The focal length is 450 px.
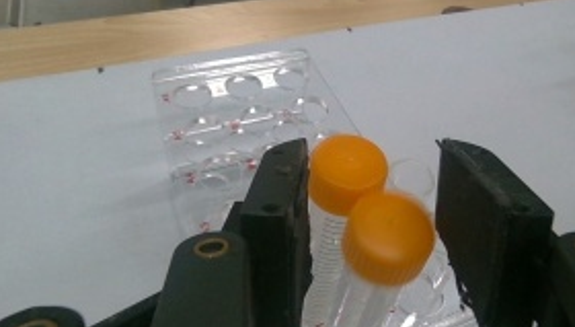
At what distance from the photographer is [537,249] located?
0.071m

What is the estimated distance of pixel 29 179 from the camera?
0.261m

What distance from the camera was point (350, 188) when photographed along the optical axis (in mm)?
110

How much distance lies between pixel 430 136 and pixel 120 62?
0.810 ft

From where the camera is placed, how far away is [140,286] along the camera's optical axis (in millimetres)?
219

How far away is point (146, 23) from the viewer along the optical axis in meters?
0.407

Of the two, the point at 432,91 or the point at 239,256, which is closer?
the point at 239,256

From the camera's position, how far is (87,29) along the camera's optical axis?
394 millimetres

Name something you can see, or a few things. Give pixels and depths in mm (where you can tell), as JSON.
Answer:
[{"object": "orange cap", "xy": [348, 171], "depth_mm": 113}, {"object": "clear plastic rack", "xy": [233, 110]}]

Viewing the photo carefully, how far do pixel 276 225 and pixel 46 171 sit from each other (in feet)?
0.761

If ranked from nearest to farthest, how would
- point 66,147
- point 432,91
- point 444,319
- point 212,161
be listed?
point 444,319, point 212,161, point 66,147, point 432,91

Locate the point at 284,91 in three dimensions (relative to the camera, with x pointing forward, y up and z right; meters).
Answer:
(0.213, 0.034, -0.001)

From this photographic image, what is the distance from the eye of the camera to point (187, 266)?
7.0cm

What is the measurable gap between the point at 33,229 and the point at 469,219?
8.93 inches

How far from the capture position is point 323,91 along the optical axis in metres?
0.214

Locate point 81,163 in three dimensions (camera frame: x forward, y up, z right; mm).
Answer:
(270, 0, -119)

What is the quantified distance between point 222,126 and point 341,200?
0.097 m

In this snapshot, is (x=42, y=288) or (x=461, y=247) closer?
(x=461, y=247)
